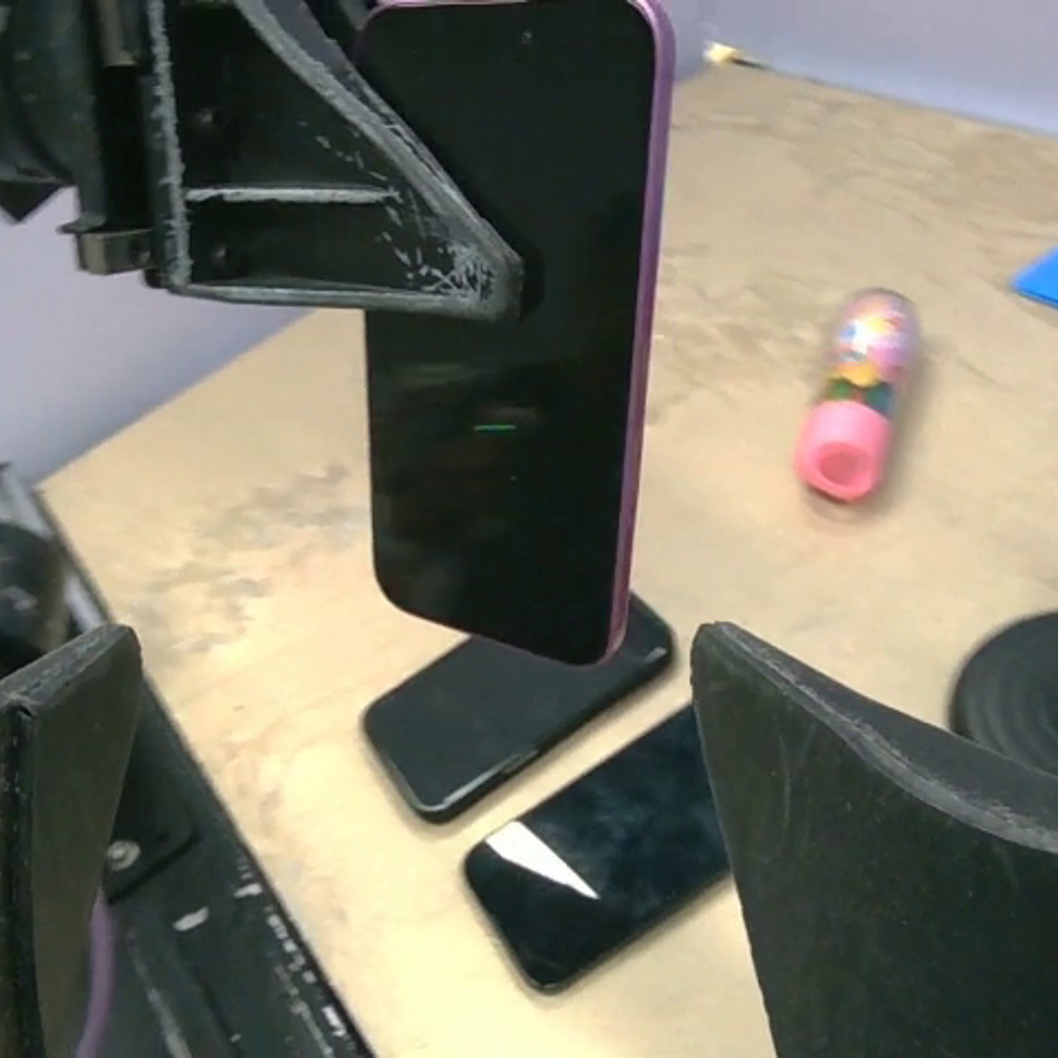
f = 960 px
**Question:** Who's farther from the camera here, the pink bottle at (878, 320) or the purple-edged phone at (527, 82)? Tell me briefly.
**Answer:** I'd go with the pink bottle.

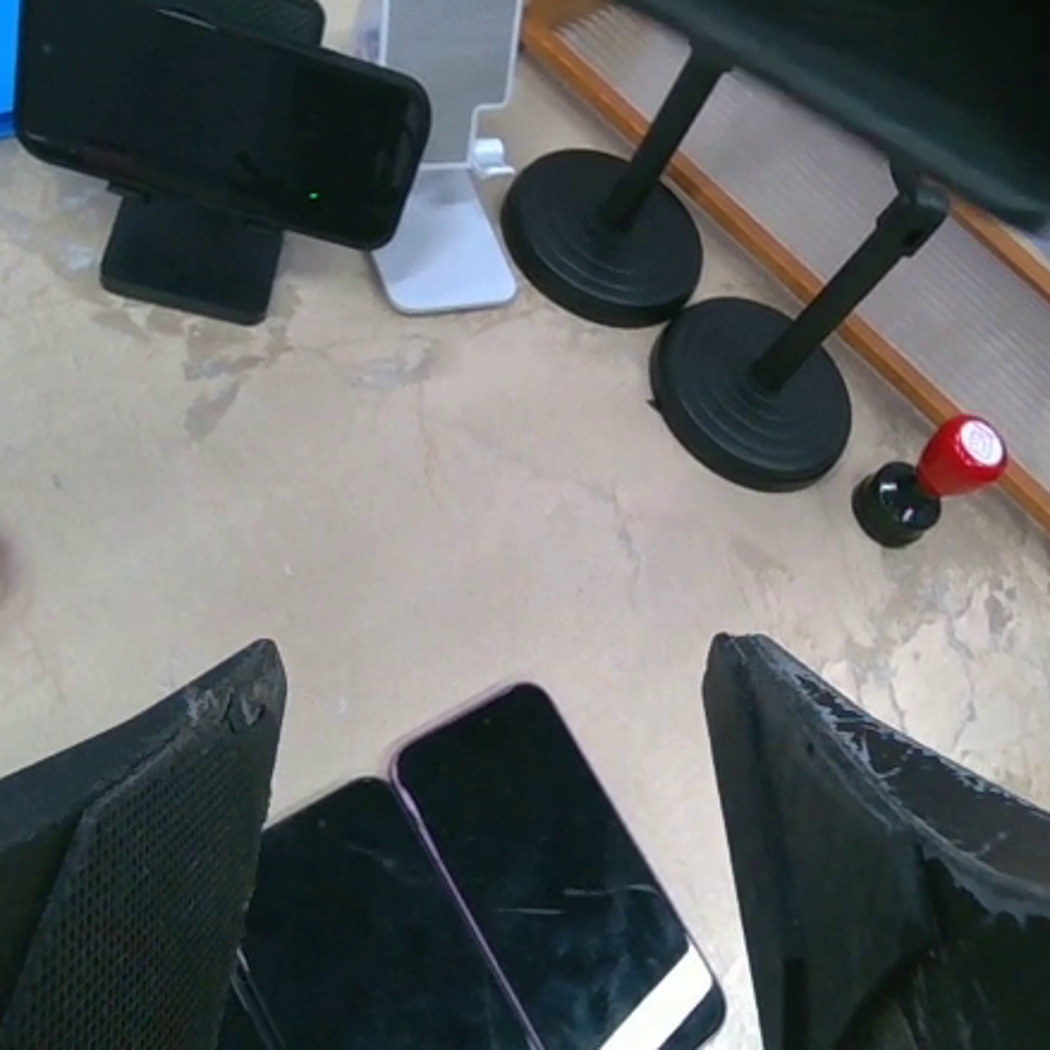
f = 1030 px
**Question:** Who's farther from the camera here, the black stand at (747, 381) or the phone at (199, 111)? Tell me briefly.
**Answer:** I'd go with the black stand.

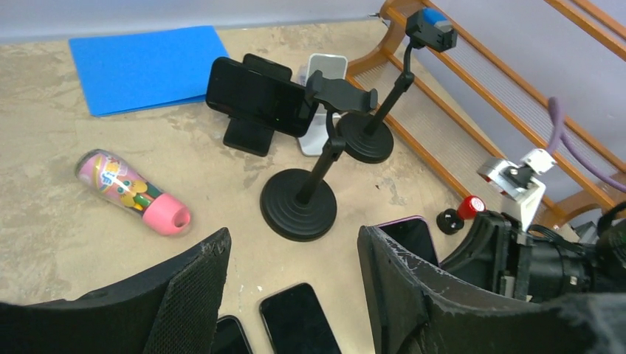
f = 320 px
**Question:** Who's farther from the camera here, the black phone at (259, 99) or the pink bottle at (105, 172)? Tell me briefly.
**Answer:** I'd go with the black phone.

